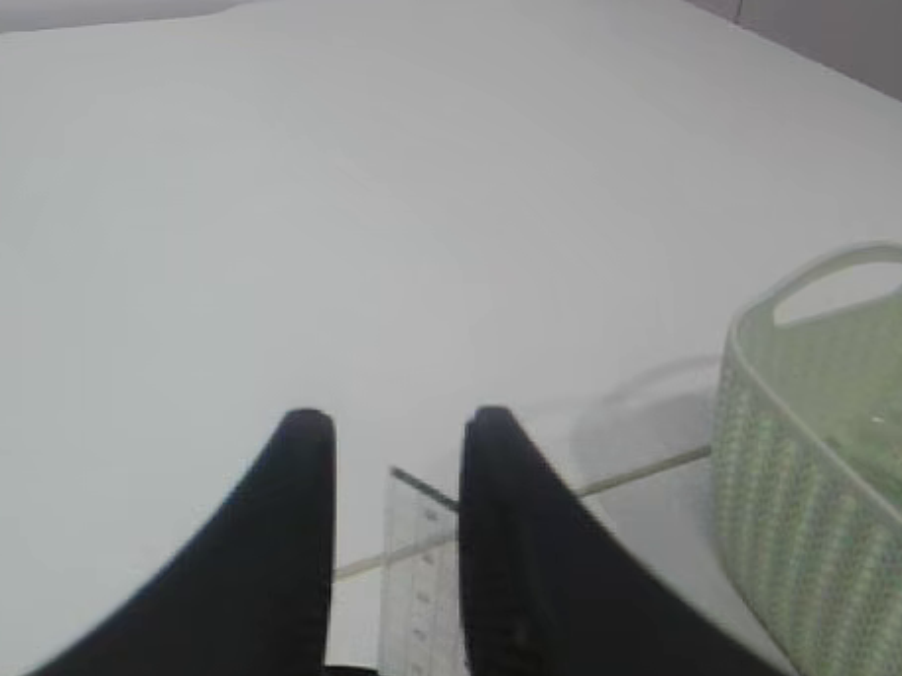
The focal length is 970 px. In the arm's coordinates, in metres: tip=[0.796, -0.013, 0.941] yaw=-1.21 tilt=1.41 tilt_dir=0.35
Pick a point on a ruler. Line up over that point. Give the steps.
Ruler: pixel (424, 606)
Spot straight below the gripper: below the picture
Offset right in the picture ≈ 0.010 m
Offset up in the picture ≈ 0.027 m
Picture right, in the arm's axes = (cos(yaw), sin(yaw)) = (cos(-1.21), sin(-1.21)) = (0.353, -0.936)
Picture up, in the arm's axes = (-sin(yaw), cos(yaw)) = (0.936, 0.353)
Move = offset right * picture right + offset up * picture up = 0.010 * (0.353, -0.936) + 0.027 * (0.936, 0.353) = (0.029, 0.000) m
Target = tip + move = (0.796, -0.013) + (0.029, 0.000) = (0.825, -0.013) m
Length of the move = sqrt(0.029^2 + 0.000^2) = 0.029 m
Lined up already (within 0.02 m)? 0.029 >= 0.02, so no
